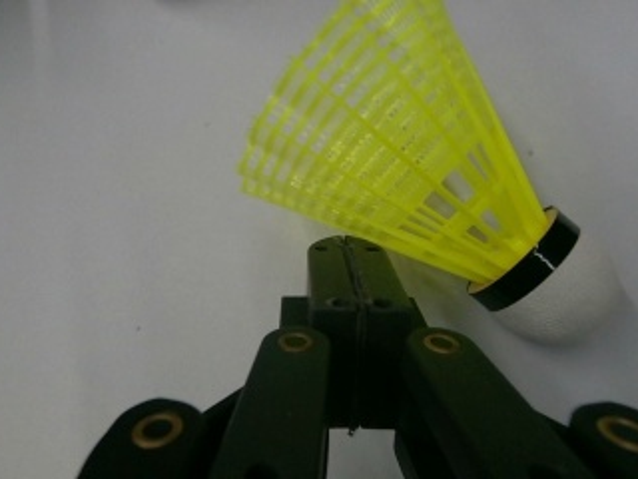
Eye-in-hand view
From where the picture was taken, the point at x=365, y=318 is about 7.4 centimetres away.
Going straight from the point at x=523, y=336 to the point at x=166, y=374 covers 9.6 centimetres.
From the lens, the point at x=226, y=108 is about 15.3 centimetres away.
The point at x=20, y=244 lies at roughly 14.9 centimetres from the camera.
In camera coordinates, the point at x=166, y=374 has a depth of 12.2 centimetres.
